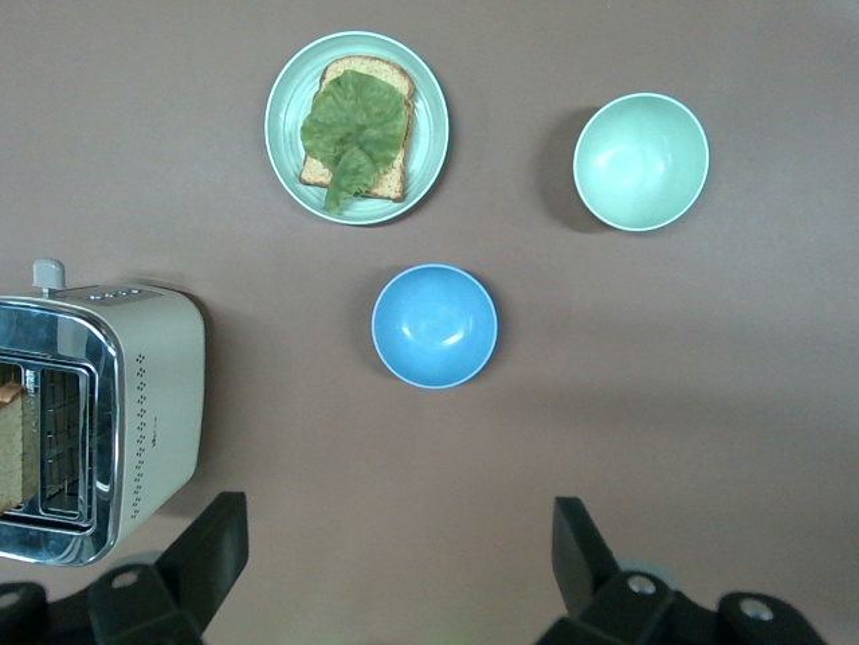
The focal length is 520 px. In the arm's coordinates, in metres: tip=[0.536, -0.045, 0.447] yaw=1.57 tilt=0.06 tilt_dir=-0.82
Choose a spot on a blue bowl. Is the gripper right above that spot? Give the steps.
Blue bowl: pixel (434, 312)
Where the gripper would land: (441, 333)
Error right in the picture ~ -0.007 m
Error up in the picture ~ 0.025 m
Picture right, in the arm's axes = (cos(yaw), sin(yaw)) = (cos(1.57), sin(1.57)) = (0.001, 1.000)
Picture up, in the arm's axes = (-sin(yaw), cos(yaw)) = (-1.000, 0.001)
Move = error right * picture right + error up * picture up = -0.007 * (0.001, 1.000) + 0.025 * (-1.000, 0.001) = (-0.025, -0.007) m
Target = tip + move = (0.536, -0.045) + (-0.025, -0.007) = (0.511, -0.052) m
Distance to move = sqrt((-0.025)**2 + (-0.007)**2) = 0.026 m
Lined up (within 0.02 m)? 0.026 >= 0.02, so no
